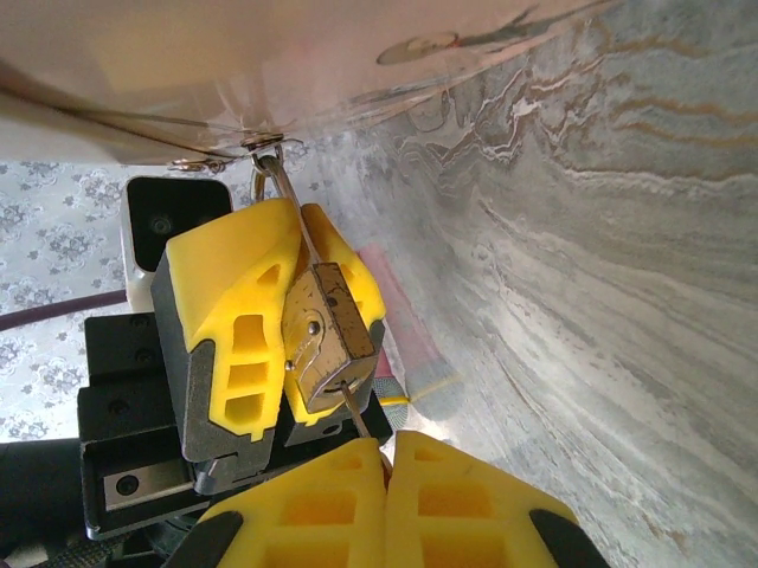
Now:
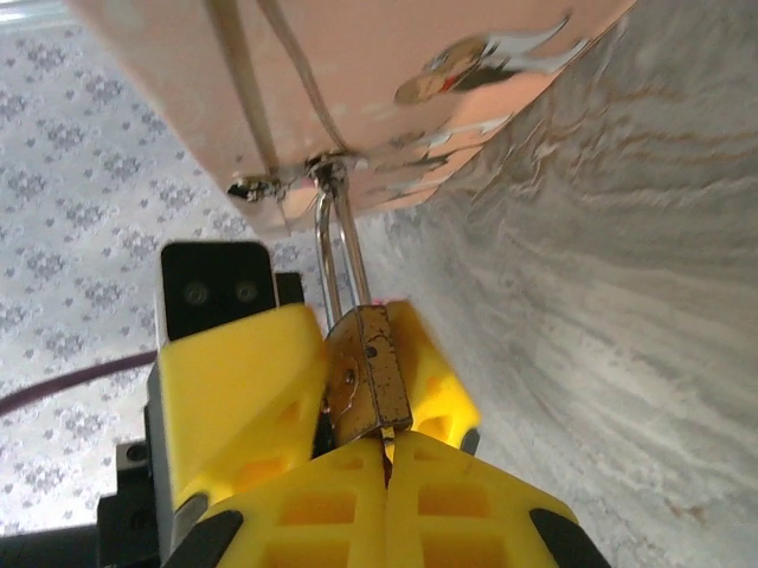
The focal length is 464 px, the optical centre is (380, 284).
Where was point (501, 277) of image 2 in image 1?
[474, 248]
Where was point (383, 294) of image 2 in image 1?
[360, 244]
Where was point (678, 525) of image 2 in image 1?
[655, 543]
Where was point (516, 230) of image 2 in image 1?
[490, 199]
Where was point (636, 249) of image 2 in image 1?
[628, 243]
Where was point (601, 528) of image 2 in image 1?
hidden
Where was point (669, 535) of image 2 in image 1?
[645, 548]
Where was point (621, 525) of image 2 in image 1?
[593, 524]
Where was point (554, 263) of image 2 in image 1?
[531, 243]
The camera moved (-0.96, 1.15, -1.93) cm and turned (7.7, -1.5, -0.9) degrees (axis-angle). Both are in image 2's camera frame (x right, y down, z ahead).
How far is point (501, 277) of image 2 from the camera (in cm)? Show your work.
Same point in image 1: (474, 248)
Lens distortion: small
With the camera's turn undone = (474, 248) rotated by (-7.7, 1.5, 0.9) degrees = (487, 312)
Shift in y = 312 - 277 = 35 px
Pixels from centre = 312 - 284 = 28 px
Depth = (focal length * move down - pixels from centre * move ahead) / shift = (464 * 1.15 - 28 * (-1.93)) / 35 = (533.6 - (-54.04)) / 35 = 587.64 / 35 = 16.8 cm
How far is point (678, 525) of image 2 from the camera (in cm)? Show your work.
Same point in image 1: (655, 543)
Lens distortion: small
With the camera's turn undone = (655, 543) rotated by (-7.7, 1.5, 0.9) degrees = (693, 643)
Shift in y = 643 - 525 = 118 px
Pixels from centre = 643 - 284 = 359 px
Depth = (focal length * move down - pixels from centre * move ahead) / shift = (464 * 1.15 - 359 * (-1.93)) / 118 = (533.6 - (-692.87)) / 118 = 1226.47 / 118 = 10.4 cm
